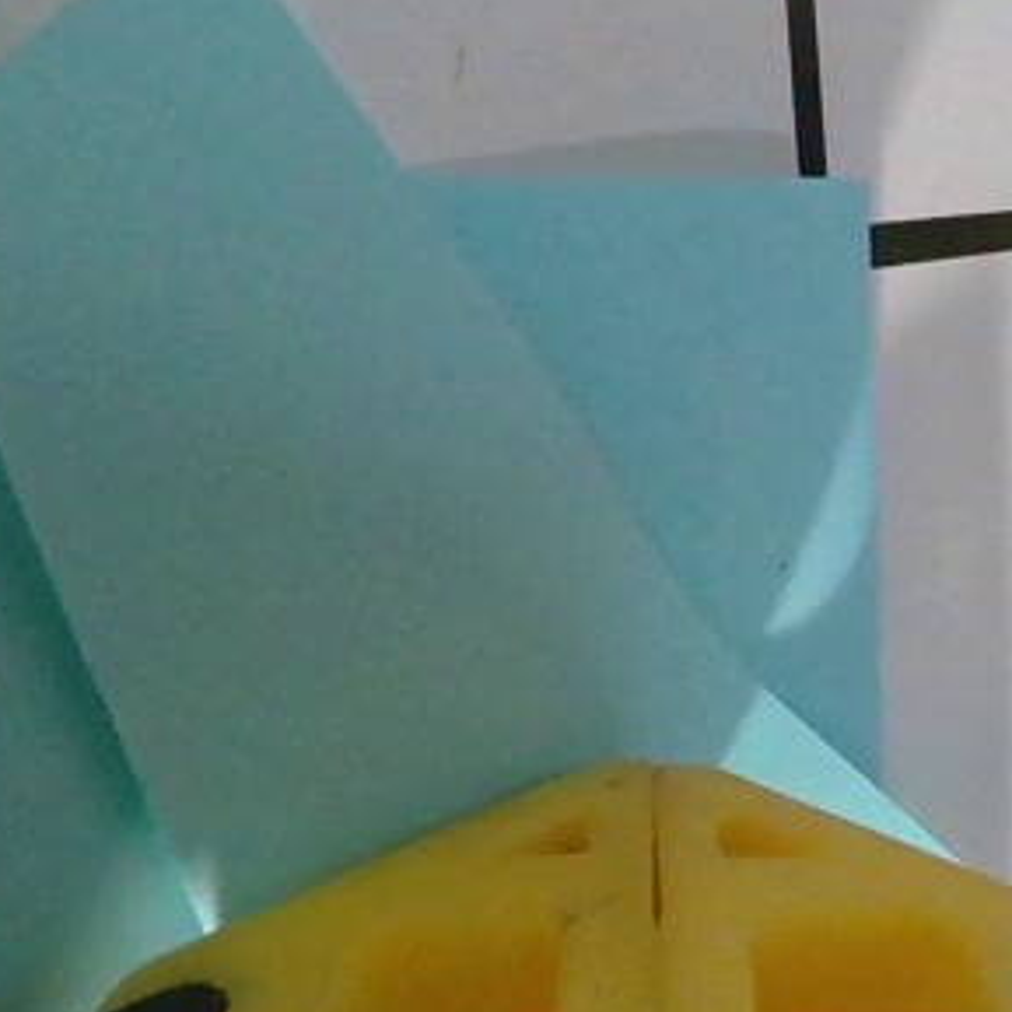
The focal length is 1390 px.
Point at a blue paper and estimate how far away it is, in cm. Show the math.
Pixel: (369, 597)
Endpoints: (118, 720), (552, 383)
Span in pixels = √((552 - 118)² + (720 - 383)²) = 549 px
Actual span ≈ 3.3 cm
Distance from the camera = focal length × actual span / span in pixels = 1390 × 3.3 / 549 = 8.4 cm
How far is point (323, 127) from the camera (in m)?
0.082
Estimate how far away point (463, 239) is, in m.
0.091
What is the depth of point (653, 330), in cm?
10.3
